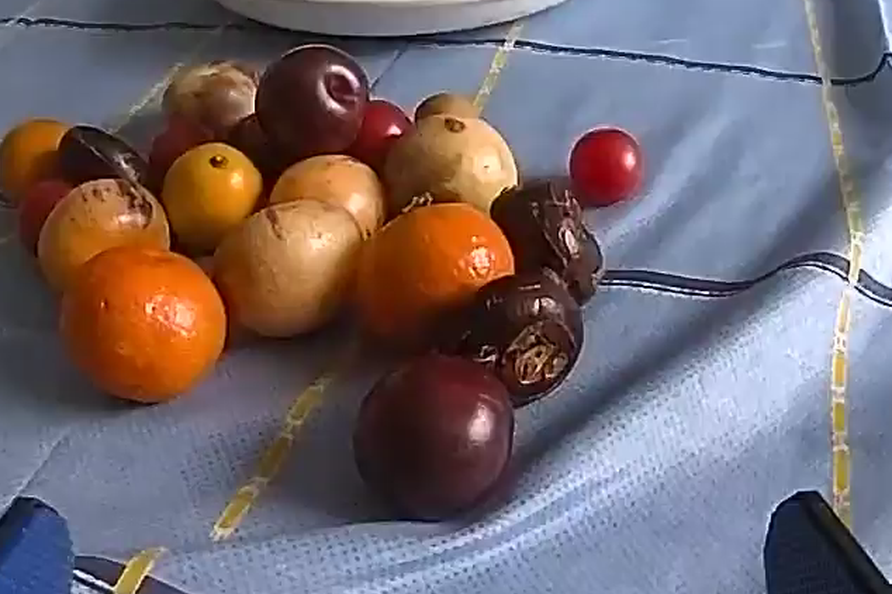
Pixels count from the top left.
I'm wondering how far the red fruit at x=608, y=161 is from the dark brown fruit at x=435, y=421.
6 inches
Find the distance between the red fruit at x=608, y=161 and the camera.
12 inches
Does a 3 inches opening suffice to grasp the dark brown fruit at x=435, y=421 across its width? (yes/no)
yes
